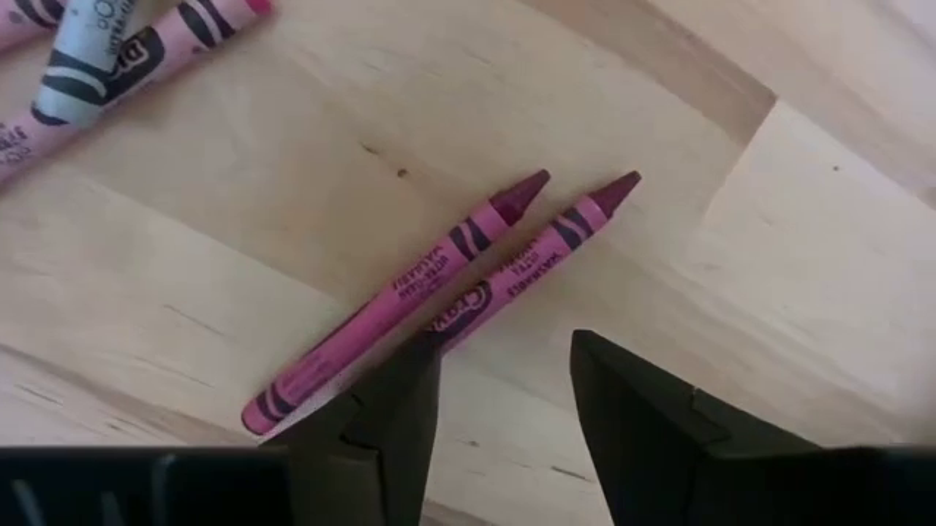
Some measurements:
1. Quick one: down or up in the image to get the gripper clear of the pink crayon located at <202, 22>?
down
2. If I jog the gripper right, will it be heading toward the magenta crayon located at <366, 328>? (yes/no)
no
3. Answer down or up: on screen, which way is the pink crayon located at <202, 22> from the pinkish-red crayon located at <579, 221>?
up
4. For a robot that picked up the silvery-grey crayon located at <89, 37>, which way would it carry it to reach the magenta crayon located at <366, 328>, left or right in the frame?
right
5. To place the pink crayon located at <202, 22> at the magenta crayon located at <366, 328>, which direction across the image would it travel, left or right?
right
6. Horizontally in the image, is the pink crayon located at <202, 22> on the left or the right of the pinkish-red crayon located at <579, 221>?
left
7. in the photo, does the pinkish-red crayon located at <579, 221> have to go down or up to get to the silvery-grey crayon located at <89, 37>?
up
8. In the wrist camera image, which vertical direction is the magenta crayon located at <366, 328> from the silvery-grey crayon located at <89, 37>? Reply with down or up.
down
